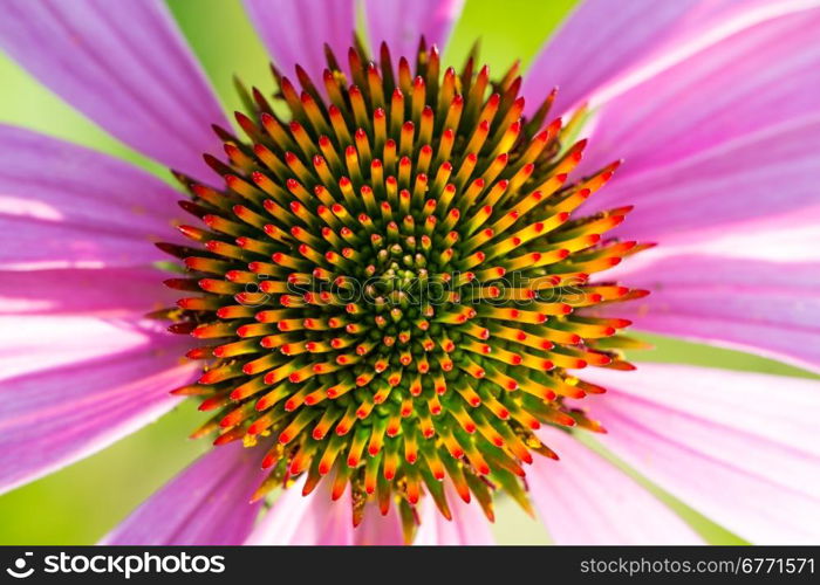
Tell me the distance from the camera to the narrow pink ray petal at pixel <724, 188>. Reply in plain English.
The z-distance from the camera to the narrow pink ray petal at pixel <724, 188> is 100 millimetres.
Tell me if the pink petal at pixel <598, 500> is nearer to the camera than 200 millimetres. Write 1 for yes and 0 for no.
1
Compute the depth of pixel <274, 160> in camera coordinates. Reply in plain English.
The image puts pixel <274, 160> at a depth of 93 millimetres.
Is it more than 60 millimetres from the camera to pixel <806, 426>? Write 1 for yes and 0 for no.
1
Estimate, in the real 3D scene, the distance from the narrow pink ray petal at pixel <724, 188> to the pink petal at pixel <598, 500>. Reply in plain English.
The 3D distance between the narrow pink ray petal at pixel <724, 188> and the pink petal at pixel <598, 500> comes to 24 millimetres.
